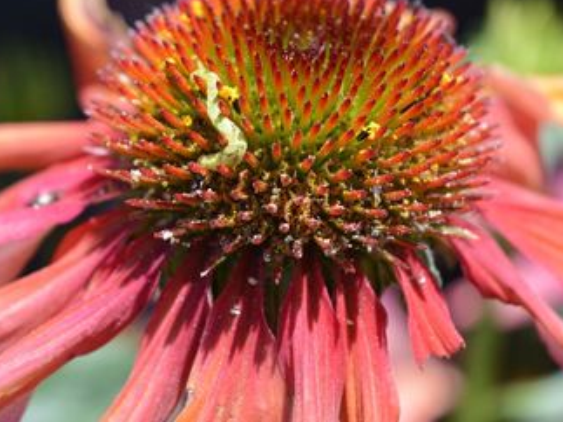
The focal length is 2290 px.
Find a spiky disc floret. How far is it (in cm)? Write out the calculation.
Position in the image: (295, 115)
Endpoints: (100, 102), (487, 129)
Size in the image = √((487 − 100)² + (129 − 102)²) = 388 px
True size ≈ 3.3 cm
Depth = focal length × true size ÷ size in the image = 2290 × 3.3 ÷ 388 = 19.5 cm
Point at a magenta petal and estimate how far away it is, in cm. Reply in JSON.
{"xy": [60, 335], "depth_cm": 18.7}
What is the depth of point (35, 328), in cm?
19.1
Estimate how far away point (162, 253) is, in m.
0.20
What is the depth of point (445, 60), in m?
0.20
